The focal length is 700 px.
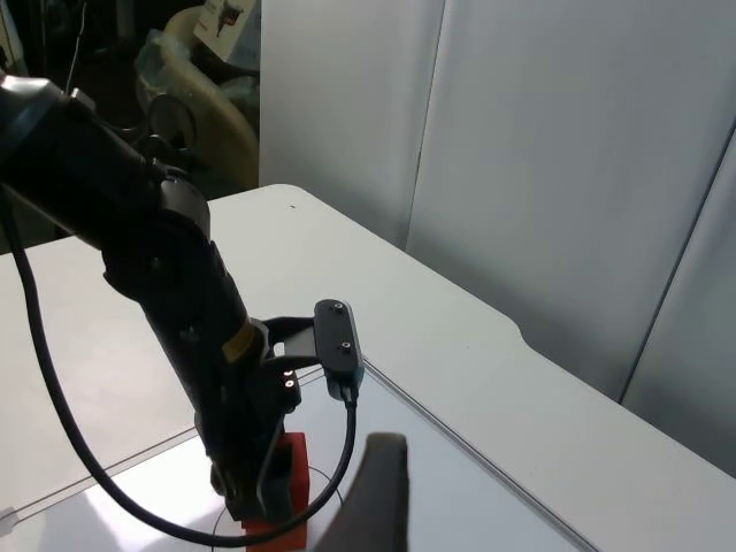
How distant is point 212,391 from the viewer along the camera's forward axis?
0.427 metres

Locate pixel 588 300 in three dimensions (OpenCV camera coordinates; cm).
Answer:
(27.1, 0.5, 86.5)

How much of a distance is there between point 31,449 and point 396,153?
635mm

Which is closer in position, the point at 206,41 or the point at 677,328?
the point at 677,328

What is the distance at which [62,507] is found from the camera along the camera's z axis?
585 millimetres

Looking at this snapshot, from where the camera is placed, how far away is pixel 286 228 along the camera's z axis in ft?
3.402

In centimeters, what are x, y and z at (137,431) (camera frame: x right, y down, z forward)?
(-21.7, 12.8, 66.7)

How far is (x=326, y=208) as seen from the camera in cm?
110.8

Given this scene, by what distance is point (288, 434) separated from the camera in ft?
1.771

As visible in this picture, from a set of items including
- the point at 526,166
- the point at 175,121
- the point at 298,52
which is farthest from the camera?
the point at 175,121

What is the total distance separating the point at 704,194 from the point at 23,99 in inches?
25.21

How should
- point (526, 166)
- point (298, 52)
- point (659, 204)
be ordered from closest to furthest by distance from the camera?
1. point (659, 204)
2. point (526, 166)
3. point (298, 52)

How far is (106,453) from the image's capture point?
64.1 centimetres

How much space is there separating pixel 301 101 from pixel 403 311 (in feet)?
1.511

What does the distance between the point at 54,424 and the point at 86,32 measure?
2001mm

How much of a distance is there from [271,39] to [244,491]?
0.902 m

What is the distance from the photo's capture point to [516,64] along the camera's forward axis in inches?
32.83

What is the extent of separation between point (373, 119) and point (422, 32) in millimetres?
163

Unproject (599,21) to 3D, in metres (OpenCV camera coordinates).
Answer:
(0.244, -0.289, 0.743)

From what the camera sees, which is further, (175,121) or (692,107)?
(175,121)

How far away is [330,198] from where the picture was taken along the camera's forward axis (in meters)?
1.201

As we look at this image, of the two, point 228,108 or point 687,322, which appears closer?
point 687,322

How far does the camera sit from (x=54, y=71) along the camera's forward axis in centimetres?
224.4
